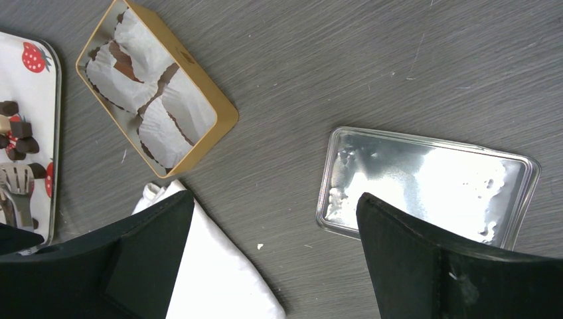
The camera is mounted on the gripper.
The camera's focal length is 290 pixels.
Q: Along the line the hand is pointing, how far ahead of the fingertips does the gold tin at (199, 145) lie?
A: 14.5 centimeters.
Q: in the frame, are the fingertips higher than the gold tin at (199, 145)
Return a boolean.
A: False.
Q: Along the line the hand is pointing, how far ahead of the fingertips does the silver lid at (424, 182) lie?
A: 9.4 centimeters.
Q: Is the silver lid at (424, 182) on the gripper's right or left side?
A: Right.
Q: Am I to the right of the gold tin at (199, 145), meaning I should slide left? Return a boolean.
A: True
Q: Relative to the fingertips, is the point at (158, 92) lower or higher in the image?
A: Higher.
